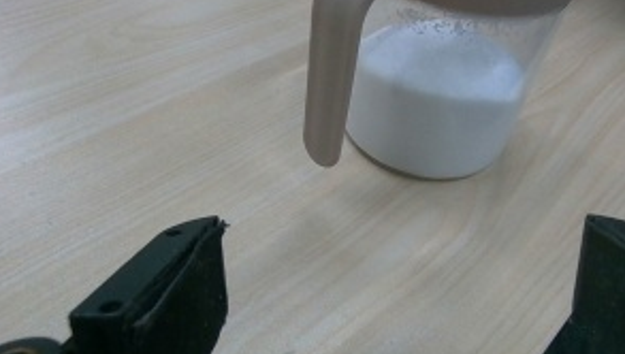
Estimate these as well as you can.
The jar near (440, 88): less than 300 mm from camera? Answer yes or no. yes
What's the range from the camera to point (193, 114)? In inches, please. That's 8.6 in.
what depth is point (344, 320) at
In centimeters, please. It's about 15.0 cm away.
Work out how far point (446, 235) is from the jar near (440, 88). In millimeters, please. Just about 56 mm.
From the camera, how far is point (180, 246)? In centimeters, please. 8.5 cm, roughly.
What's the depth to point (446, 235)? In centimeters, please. Depth: 17.5 cm.
